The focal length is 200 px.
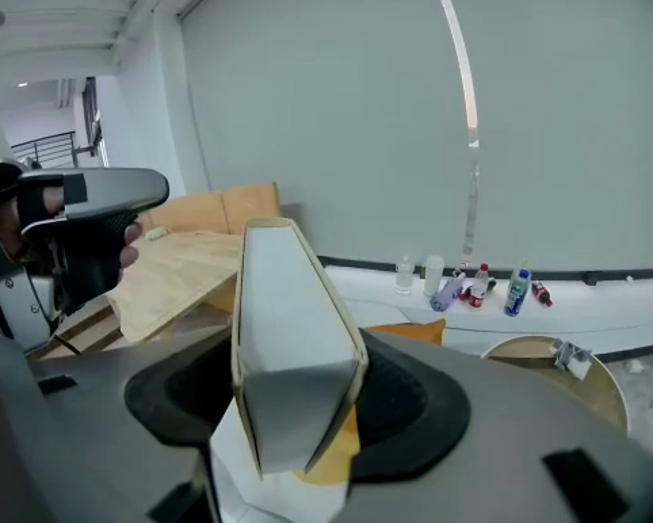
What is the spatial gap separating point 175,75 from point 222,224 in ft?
4.168

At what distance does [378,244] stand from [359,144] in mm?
526

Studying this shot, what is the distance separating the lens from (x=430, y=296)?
98.8cm

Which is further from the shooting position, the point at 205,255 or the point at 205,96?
the point at 205,96

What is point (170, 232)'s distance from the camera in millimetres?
1342

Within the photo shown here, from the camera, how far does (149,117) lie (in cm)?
104.0

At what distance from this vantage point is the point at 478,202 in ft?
2.661

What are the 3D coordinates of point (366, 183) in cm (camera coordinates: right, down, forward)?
(20.5, -37.9, 96.5)

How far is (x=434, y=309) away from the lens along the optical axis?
909 mm

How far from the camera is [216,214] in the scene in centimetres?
114.4

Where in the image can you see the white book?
(286, 344)

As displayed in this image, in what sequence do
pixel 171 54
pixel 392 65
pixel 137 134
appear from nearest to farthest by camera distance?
pixel 392 65, pixel 171 54, pixel 137 134

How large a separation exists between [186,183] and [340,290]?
133.2cm

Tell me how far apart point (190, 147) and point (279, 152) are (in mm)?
800

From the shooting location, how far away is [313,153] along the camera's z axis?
3.213 feet

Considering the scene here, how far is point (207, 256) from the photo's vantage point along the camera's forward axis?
84.0cm

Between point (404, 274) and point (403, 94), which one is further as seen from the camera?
point (404, 274)

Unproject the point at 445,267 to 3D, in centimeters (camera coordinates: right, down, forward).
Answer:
(64.4, 4.7, 106.8)
